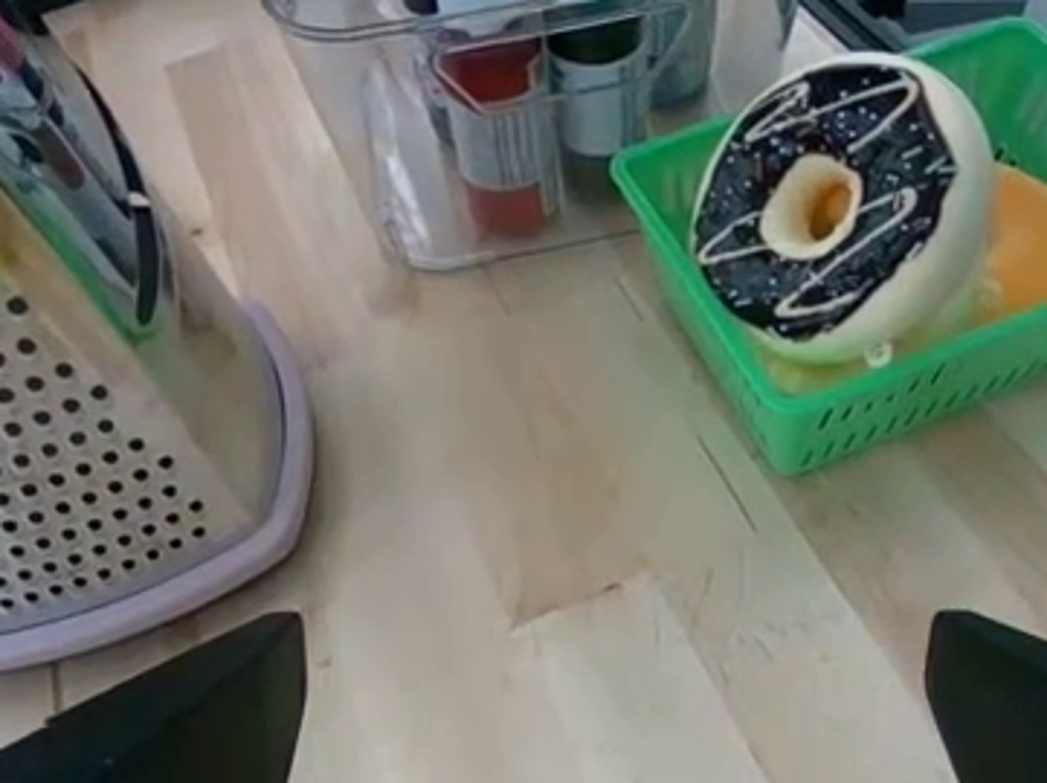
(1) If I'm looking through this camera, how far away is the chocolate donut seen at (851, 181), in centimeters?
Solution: 24 cm.
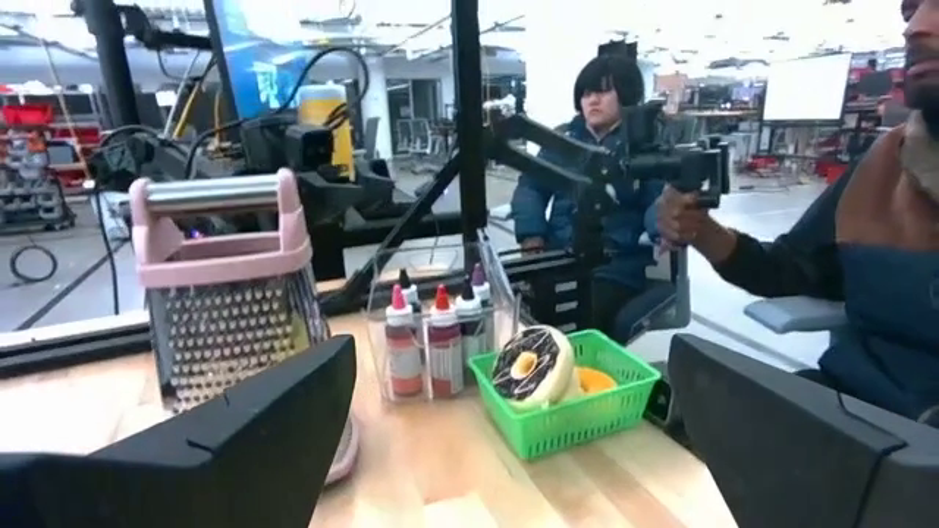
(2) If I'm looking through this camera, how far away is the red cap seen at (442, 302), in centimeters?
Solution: 49 cm.
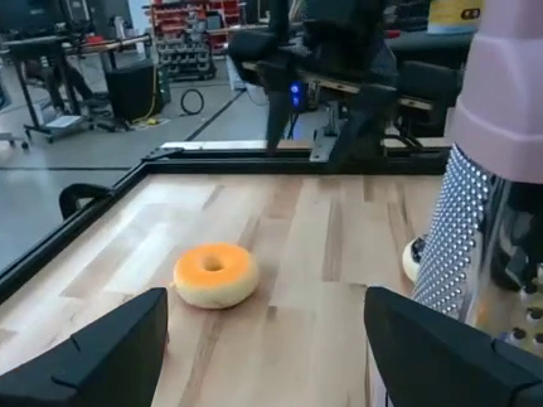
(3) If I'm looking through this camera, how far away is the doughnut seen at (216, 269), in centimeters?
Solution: 41 cm.
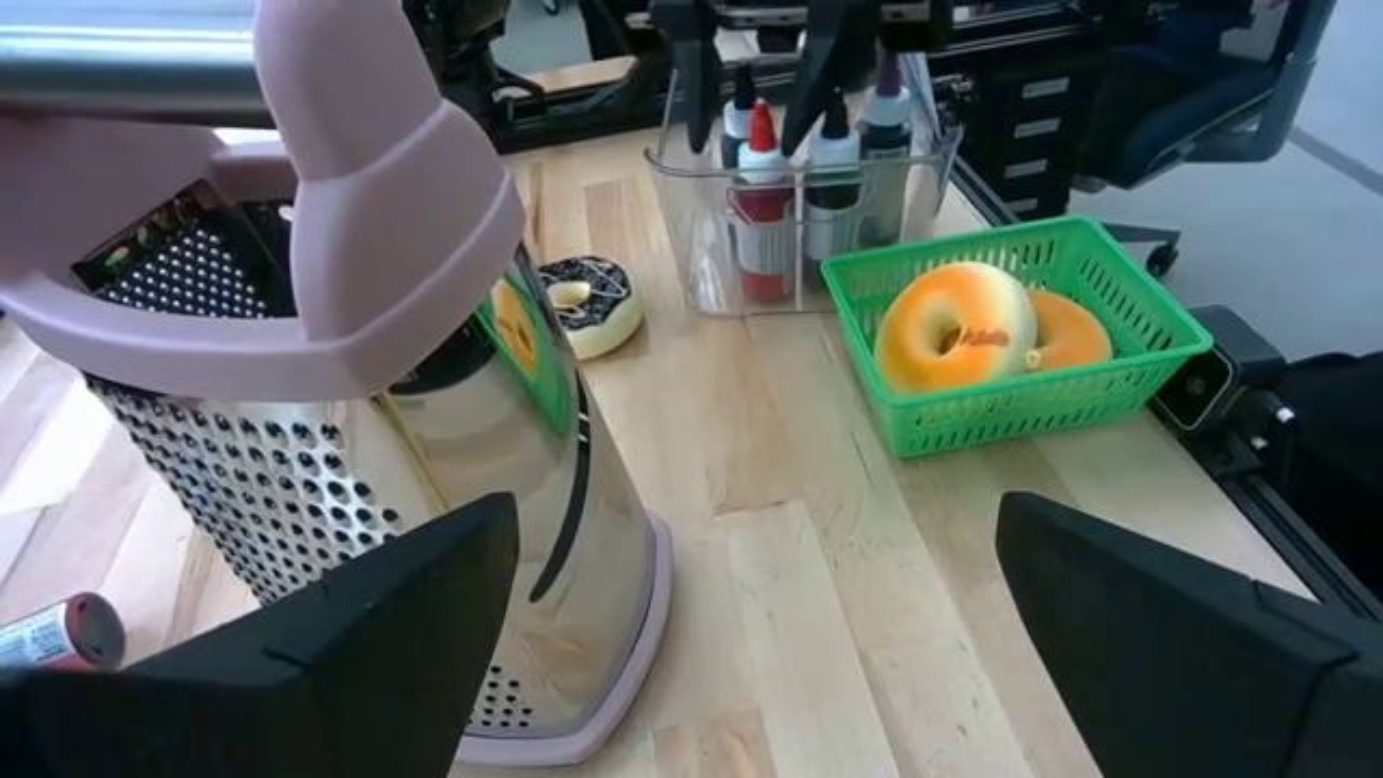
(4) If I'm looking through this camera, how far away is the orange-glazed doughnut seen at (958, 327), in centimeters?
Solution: 35 cm.
